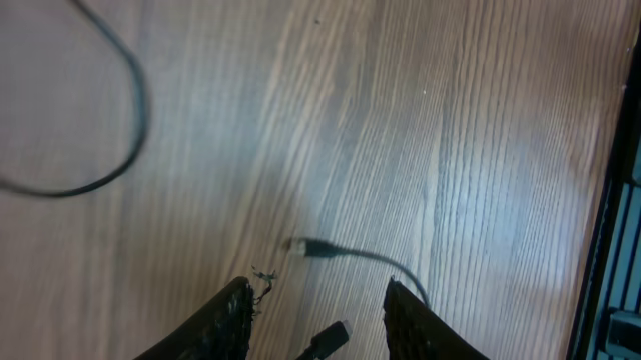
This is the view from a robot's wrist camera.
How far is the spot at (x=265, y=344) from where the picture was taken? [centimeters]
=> Roughly 29 centimeters from the viewpoint.
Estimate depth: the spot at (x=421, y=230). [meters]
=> Roughly 0.31 meters from the viewpoint.
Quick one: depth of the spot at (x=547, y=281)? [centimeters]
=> The camera is 34 centimeters from the spot at (x=547, y=281).
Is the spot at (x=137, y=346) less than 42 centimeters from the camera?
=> Yes
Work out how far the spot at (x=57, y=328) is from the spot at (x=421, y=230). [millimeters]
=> ~317 millimeters
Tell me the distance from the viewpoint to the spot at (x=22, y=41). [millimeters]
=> About 248 millimeters from the camera.
